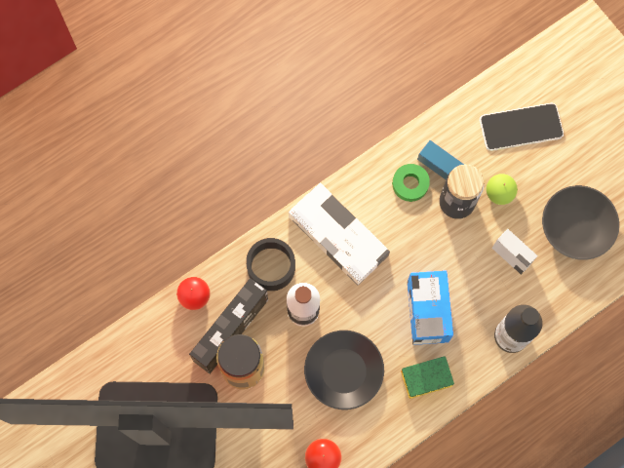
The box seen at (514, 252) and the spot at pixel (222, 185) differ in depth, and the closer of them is the box seen at (514, 252).
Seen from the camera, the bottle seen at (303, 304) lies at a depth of 2.11 m.
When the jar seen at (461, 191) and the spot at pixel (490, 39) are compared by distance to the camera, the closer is the jar seen at (461, 191).
